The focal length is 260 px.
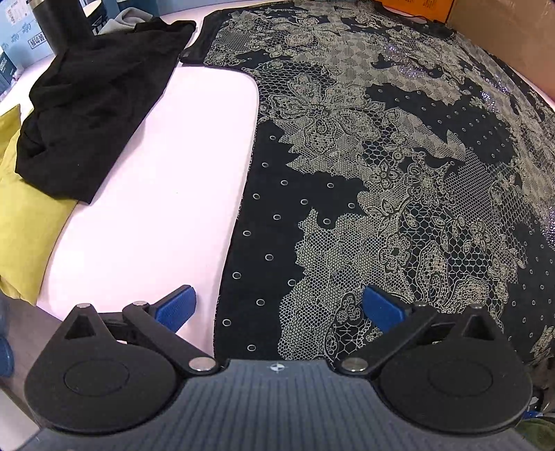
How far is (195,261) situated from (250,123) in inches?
4.80

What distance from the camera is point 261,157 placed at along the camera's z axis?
0.619ft

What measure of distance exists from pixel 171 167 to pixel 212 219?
0.061 meters

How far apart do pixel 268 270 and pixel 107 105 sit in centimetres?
21.9

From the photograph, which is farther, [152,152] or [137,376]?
[152,152]

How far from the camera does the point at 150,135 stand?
0.205 metres

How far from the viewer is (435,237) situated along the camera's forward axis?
16.1 centimetres

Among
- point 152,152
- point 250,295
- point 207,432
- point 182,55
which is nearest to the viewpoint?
point 207,432

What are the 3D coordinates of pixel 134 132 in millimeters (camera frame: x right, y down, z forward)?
(-136, -94, 208)

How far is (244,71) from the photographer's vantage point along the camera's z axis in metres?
0.234

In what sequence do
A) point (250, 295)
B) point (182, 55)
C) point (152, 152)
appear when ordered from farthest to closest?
point (182, 55) → point (152, 152) → point (250, 295)

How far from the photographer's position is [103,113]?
18.9 centimetres

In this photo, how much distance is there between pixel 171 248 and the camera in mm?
165

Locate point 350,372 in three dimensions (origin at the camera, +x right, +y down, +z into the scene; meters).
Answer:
(0.019, 0.037, 0.059)

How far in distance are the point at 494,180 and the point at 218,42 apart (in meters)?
0.350

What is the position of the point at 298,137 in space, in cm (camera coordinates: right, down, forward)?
(1.7, -7.5, 19.7)

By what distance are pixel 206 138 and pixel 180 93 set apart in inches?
3.22

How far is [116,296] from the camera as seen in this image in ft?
0.499

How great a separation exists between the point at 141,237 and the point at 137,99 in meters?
0.152

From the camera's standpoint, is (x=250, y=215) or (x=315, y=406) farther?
(x=250, y=215)

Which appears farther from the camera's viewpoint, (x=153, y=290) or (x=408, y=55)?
(x=408, y=55)

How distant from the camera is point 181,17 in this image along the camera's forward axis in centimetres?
32.6

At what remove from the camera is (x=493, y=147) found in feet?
0.655
